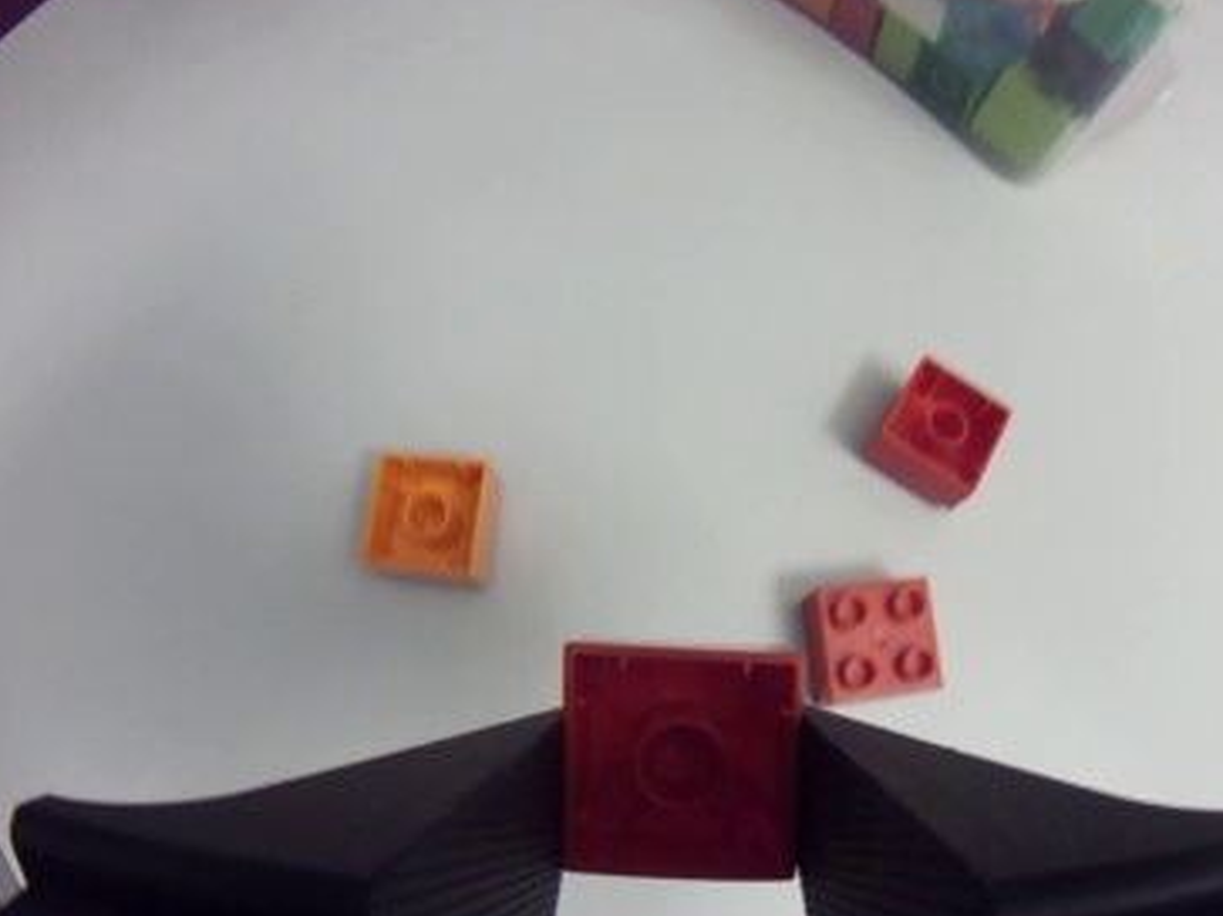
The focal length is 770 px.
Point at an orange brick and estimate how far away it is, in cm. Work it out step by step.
Pixel: (429, 516)
Opposite edges: (423, 577), (436, 456)
Size in pixels = sqrt((436 - 423)^2 + (577 - 456)^2) = 122 px
Real size ≈ 3.3 cm
Distance from the camera = focal length * real size / size in pixels = 770 * 3.3 / 122 = 20.8 cm
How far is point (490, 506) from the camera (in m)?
0.202
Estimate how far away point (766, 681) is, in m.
0.101
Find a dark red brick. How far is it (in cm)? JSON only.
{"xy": [678, 759], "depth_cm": 10.0}
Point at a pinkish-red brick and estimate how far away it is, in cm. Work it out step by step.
Pixel: (874, 634)
Opposite edges: (866, 580), (875, 697)
Size in pixels = sqrt((875 - 866)^2 + (697 - 580)^2) = 117 px
Real size ≈ 3.1 cm
Distance from the camera = focal length * real size / size in pixels = 770 * 3.1 / 117 = 20.4 cm
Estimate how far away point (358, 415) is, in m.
0.223
